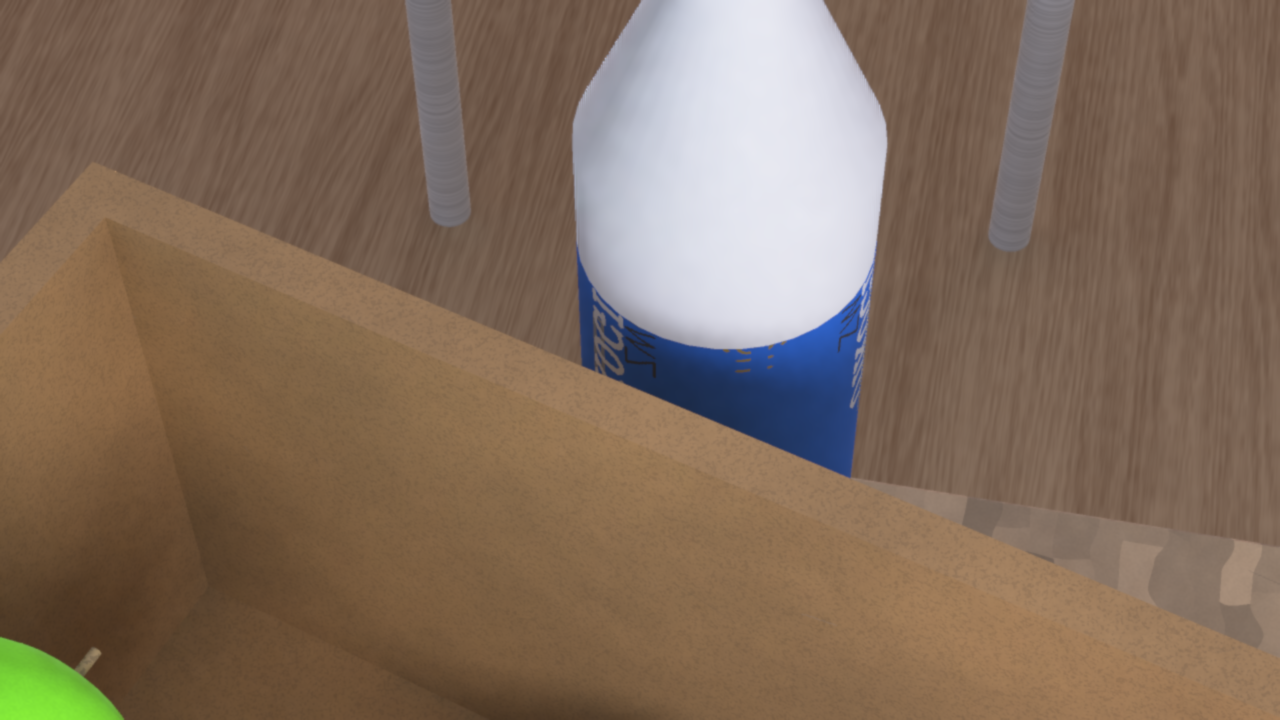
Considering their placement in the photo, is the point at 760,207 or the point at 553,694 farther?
the point at 553,694

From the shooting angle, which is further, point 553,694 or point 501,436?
point 553,694

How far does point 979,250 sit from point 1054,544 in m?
0.880

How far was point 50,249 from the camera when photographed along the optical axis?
567mm

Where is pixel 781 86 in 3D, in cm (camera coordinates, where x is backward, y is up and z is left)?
(-52.6, 6.1, -3.2)

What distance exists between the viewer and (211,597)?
2.303 feet

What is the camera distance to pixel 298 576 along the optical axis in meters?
0.668

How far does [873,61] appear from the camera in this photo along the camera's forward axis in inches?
66.56

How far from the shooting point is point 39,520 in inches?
23.58

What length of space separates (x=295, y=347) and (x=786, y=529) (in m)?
0.133

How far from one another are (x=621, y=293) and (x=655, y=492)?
0.185 feet

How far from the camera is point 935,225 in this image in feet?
5.229

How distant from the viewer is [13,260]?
56.4 centimetres

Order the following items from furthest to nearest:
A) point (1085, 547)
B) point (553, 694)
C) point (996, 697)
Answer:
point (1085, 547) → point (553, 694) → point (996, 697)

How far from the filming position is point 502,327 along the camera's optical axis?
1542mm

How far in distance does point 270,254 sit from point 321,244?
1.031m

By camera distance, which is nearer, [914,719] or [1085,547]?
[914,719]

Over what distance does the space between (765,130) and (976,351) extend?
1.016 meters

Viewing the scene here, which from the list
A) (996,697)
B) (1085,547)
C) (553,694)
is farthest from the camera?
(1085,547)

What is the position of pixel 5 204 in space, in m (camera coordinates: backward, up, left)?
(-1.611, 0.107, 0.436)

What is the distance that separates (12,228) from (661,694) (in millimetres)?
1091

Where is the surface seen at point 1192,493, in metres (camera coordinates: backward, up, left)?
(-1.457, -0.083, -0.343)

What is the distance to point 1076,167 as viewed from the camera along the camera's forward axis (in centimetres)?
162.6
